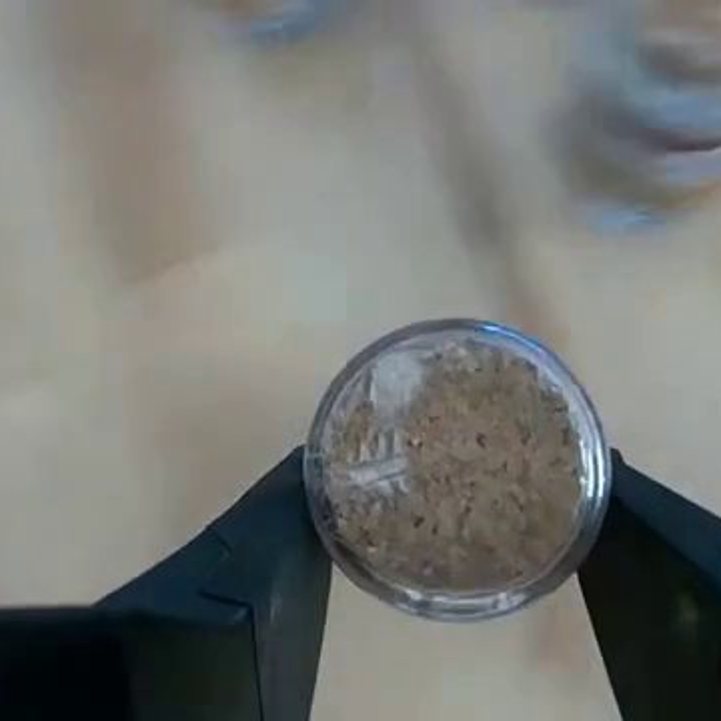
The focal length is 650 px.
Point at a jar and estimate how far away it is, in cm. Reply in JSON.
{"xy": [455, 461], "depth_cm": 7.8}
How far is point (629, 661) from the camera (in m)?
0.08
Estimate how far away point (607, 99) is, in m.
0.14
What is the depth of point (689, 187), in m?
0.14
